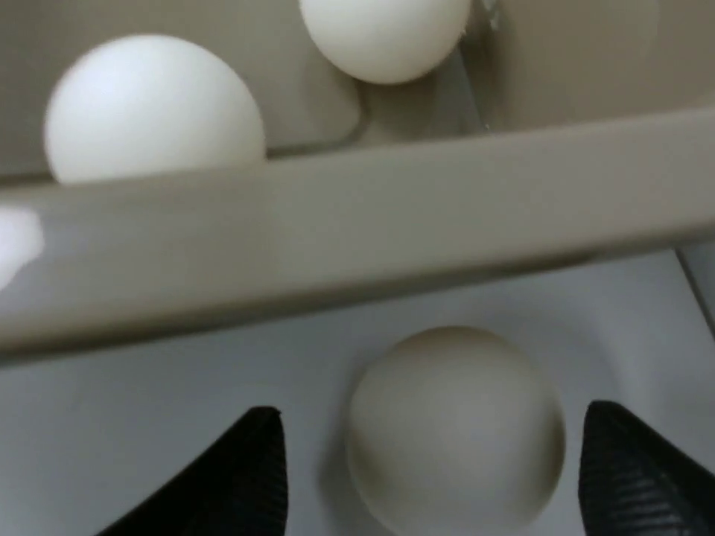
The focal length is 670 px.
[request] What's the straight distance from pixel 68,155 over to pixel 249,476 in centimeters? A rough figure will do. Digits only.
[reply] 6
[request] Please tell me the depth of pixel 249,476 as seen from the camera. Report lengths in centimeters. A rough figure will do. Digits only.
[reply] 9
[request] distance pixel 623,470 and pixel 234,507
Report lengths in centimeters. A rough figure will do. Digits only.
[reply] 6
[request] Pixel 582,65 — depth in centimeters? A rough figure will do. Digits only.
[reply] 16
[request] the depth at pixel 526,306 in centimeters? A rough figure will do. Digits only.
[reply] 16
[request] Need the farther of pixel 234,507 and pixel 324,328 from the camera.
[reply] pixel 324,328
